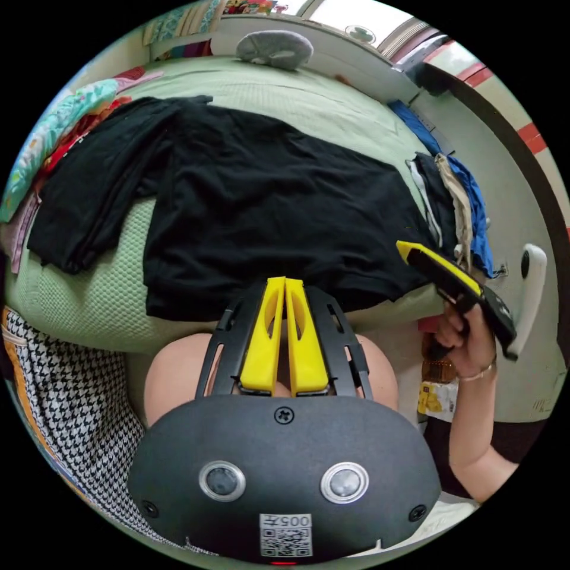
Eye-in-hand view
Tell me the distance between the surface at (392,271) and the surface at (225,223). 27.7 centimeters
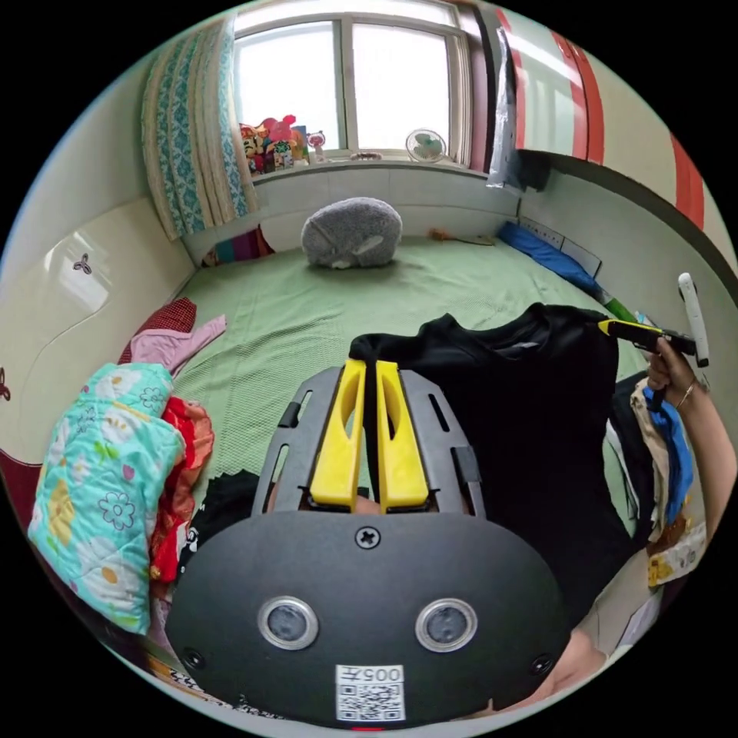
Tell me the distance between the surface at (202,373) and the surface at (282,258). 83.0 centimeters
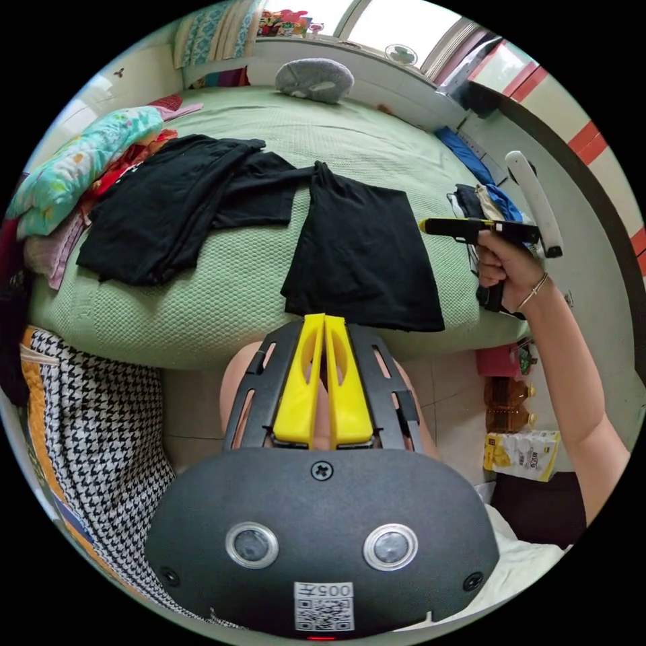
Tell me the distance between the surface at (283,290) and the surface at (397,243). 25.4 centimeters
